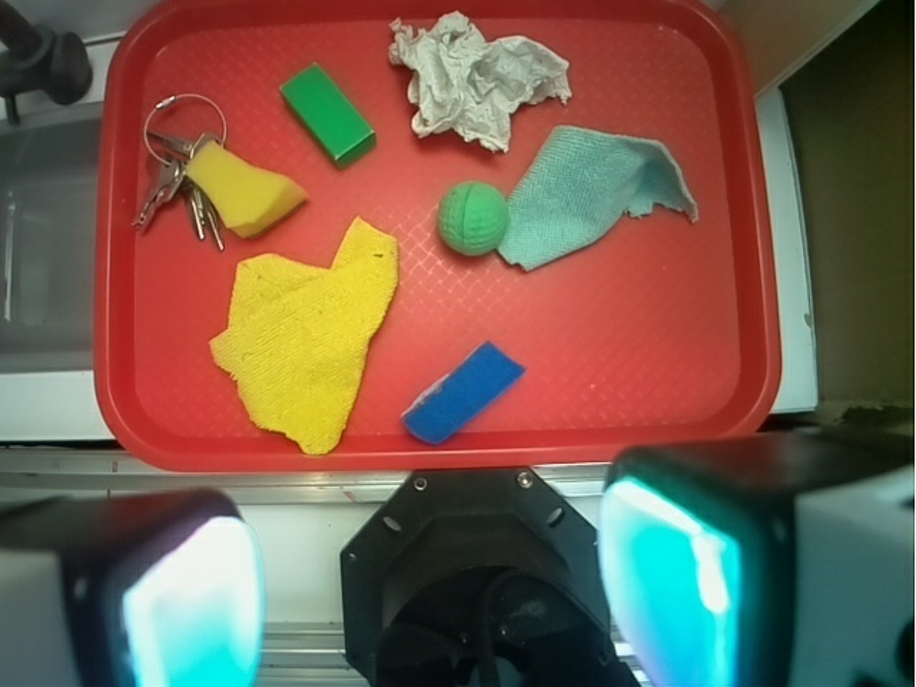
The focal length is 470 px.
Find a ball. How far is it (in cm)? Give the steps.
Pixel: (473, 218)
Edges: (473, 182), (473, 255)
Size in the image = 255 − 182 = 73 px
Actual size ≈ 4.0 cm
Distance = focal length × actual size ÷ size in the image = 470 × 4.0 ÷ 73 = 25.8 cm
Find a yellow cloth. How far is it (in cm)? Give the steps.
Pixel: (304, 334)
Edges: (230, 298), (369, 349)
Size in the image = √((369 − 230)² + (349 − 298)²) = 148 px
Actual size ≈ 8.9 cm
Distance = focal length × actual size ÷ size in the image = 470 × 8.9 ÷ 148 = 28.3 cm
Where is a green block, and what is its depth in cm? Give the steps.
Pixel: (327, 113)
Edges: (297, 75), (360, 155)
Size in the image = √((360 − 297)² + (155 − 75)²) = 102 px
Actual size ≈ 6.3 cm
Distance = focal length × actual size ÷ size in the image = 470 × 6.3 ÷ 102 = 29.0 cm
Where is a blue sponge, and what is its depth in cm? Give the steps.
Pixel: (461, 391)
Edges: (413, 435), (507, 356)
Size in the image = √((507 − 413)² + (435 − 356)²) = 123 px
Actual size ≈ 7.0 cm
Distance = focal length × actual size ÷ size in the image = 470 × 7.0 ÷ 123 = 26.7 cm
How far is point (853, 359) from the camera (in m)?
0.274
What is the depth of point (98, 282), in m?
0.270
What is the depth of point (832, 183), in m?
0.278
